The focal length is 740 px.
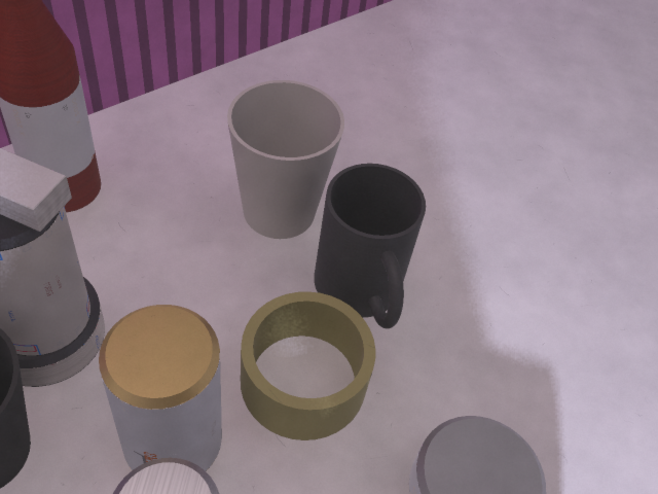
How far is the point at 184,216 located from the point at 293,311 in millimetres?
151

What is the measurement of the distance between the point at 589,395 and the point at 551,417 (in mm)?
39

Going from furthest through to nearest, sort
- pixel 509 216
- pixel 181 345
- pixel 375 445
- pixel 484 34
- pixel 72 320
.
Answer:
1. pixel 484 34
2. pixel 509 216
3. pixel 375 445
4. pixel 72 320
5. pixel 181 345

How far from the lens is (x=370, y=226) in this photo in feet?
1.97

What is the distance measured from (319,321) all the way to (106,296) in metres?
0.17

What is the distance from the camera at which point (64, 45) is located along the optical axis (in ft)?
1.70

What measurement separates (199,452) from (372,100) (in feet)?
1.36

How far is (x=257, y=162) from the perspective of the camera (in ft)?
1.77

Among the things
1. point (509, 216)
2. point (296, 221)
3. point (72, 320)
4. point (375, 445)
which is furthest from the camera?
point (509, 216)

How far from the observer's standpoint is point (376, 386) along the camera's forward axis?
546mm

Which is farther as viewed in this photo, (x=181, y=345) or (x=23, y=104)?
(x=23, y=104)

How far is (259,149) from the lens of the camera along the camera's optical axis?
0.62m

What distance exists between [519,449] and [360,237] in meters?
0.18

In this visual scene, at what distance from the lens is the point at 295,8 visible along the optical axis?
105.4 centimetres

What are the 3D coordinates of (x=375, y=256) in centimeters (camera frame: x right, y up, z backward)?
(3.3, -0.7, -52.0)

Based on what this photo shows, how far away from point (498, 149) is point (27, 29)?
0.43m

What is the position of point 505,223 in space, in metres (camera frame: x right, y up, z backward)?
(0.157, 0.021, -0.659)

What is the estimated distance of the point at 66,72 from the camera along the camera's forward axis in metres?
0.52

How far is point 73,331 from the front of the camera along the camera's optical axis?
0.49 meters

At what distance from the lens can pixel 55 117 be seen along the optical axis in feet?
1.77

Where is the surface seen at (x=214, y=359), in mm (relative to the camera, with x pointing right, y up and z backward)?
(-64, -63, -411)

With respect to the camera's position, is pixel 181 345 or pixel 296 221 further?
pixel 296 221

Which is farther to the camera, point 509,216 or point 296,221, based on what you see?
point 509,216
